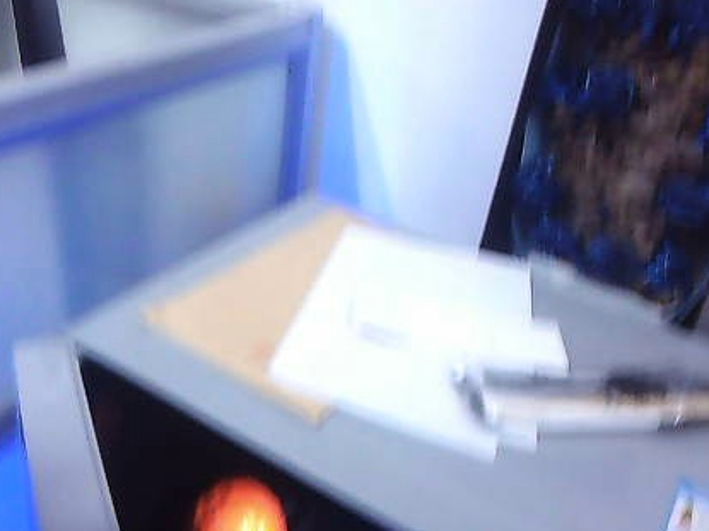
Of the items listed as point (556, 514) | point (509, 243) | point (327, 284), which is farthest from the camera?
point (509, 243)

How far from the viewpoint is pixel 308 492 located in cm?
43.1

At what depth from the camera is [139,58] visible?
0.650m

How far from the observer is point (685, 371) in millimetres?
520

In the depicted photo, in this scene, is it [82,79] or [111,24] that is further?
[111,24]

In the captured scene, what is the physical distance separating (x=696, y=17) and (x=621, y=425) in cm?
41.5

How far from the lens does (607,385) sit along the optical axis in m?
0.490

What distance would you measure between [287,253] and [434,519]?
0.830 feet

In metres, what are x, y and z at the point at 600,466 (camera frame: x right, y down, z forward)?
(0.134, 0.110, 0.438)

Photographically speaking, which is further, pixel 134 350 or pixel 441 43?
pixel 441 43

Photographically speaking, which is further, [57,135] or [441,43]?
[441,43]

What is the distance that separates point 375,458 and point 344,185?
63.9cm

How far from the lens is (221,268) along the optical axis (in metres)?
0.553

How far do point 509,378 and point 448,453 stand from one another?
0.258ft

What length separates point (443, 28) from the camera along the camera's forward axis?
87.9 cm

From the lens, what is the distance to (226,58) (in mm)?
761

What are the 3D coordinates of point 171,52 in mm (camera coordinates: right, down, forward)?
(-164, -192, 685)

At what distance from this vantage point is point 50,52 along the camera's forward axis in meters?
0.703

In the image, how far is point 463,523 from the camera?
39.0 centimetres

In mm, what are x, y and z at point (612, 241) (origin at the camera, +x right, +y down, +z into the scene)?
(239, -23, 738)

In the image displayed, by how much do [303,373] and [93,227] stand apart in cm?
31.3

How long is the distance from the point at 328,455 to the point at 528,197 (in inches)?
16.88

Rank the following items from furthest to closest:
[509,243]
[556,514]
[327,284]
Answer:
[509,243]
[327,284]
[556,514]
